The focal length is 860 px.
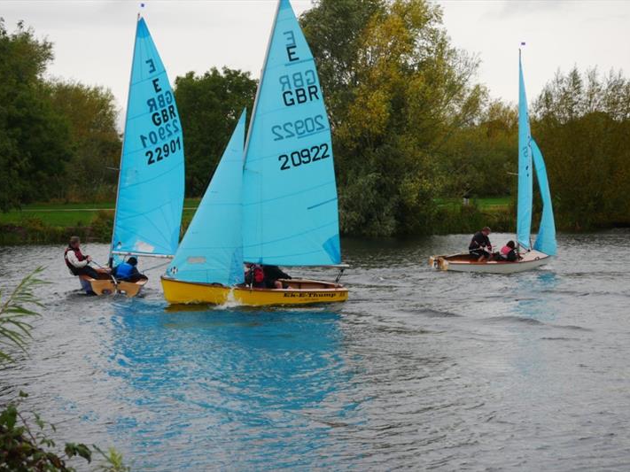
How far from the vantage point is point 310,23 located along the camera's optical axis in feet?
192

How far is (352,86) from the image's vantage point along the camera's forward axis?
5881cm

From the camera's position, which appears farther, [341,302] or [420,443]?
[341,302]

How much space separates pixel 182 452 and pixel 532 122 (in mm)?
60780

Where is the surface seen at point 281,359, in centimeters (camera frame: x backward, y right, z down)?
(-2130, -84, 307)

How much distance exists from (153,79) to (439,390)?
17.0 m

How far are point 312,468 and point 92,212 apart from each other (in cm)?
5079

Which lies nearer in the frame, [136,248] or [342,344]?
[342,344]

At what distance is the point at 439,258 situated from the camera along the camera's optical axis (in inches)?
1507

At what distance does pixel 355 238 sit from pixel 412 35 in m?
15.1

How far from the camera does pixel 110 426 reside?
51.2ft

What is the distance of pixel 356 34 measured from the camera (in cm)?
5885

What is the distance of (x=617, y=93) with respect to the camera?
68.5 metres

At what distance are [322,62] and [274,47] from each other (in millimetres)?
32741

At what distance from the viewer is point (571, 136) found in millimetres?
67034

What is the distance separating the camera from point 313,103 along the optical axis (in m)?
27.1

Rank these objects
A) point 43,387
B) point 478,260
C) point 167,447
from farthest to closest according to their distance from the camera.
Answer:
point 478,260
point 43,387
point 167,447

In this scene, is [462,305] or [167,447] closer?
[167,447]

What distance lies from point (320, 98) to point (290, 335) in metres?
7.82

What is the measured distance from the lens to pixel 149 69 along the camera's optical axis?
99.3 ft

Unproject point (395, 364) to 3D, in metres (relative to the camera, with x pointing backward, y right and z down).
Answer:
(-20.74, 1.95, 3.11)

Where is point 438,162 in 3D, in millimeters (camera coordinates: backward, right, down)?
(-60849, 8738, -5219)

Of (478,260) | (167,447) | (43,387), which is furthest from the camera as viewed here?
(478,260)
